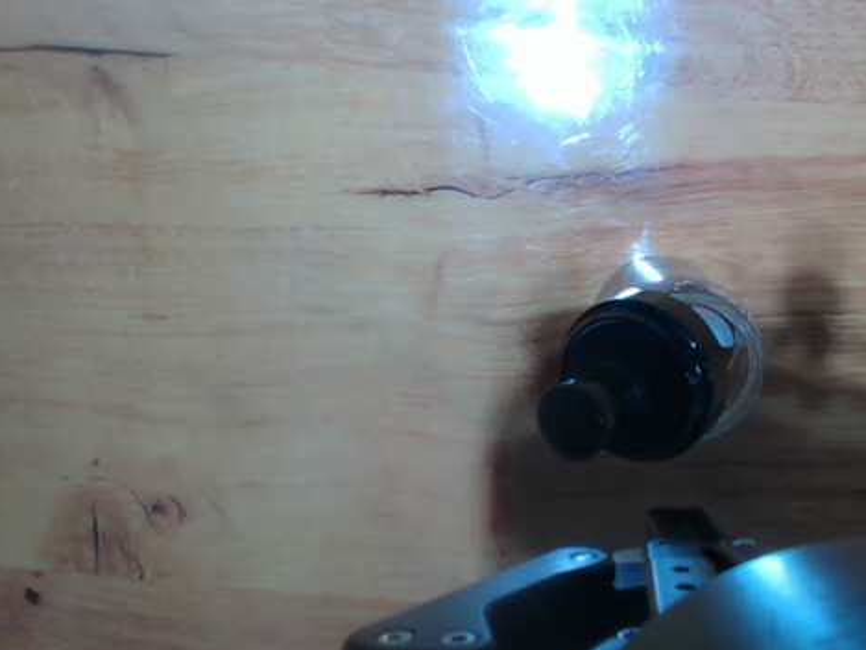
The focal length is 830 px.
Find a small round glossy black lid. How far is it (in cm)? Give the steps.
Location: (634, 399)
Opposite edges: (632, 458), (636, 294)
Size in the image = √((636 − 632)² + (458 − 294)²) = 164 px
Physical size ≈ 6.0 cm
Depth = focal length × physical size ÷ size in the image = 830 × 6.0 ÷ 164 = 30.4 cm
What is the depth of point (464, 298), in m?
0.421
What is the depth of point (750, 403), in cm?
32.3
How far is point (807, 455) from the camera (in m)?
0.433
